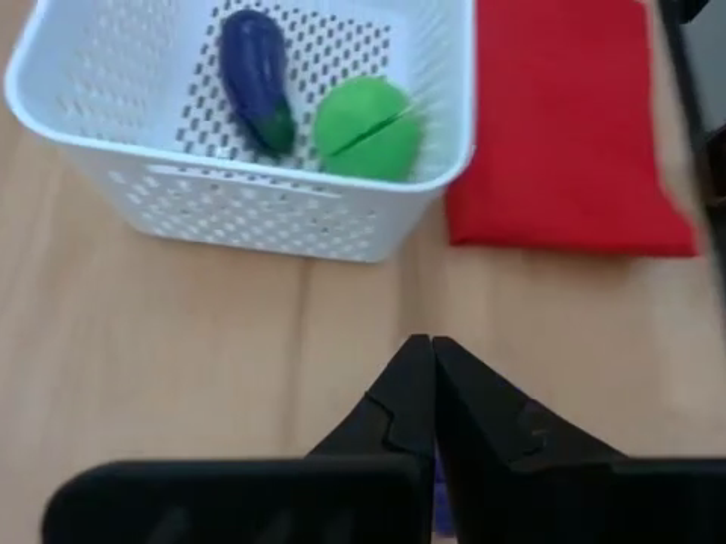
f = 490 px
Prompt: camera to the surface at (608,260) distance pls
[cm] Leave out the unit.
Response: 25.8

Prompt: Which one's nearer, the surface at (694,253) or the surface at (217,88)?
Response: surface at (694,253)

Prompt: how far the surface at (608,260) from the surface at (666,139)
[cm] Leave out the unit.
Response: 9.8

Prompt: Is the surface at (636,228) farther from the camera than the surface at (666,139), or is it the other way around?
Response: surface at (666,139)

Prompt: I need the actual distance from the surface at (636,228) to the surface at (253,333), not the on-screen one. [cm] Leave out the unit.
Response: 19.0

Prompt: Depth-wise, the surface at (189,71) or the surface at (253,333): which comes first?
Response: surface at (253,333)

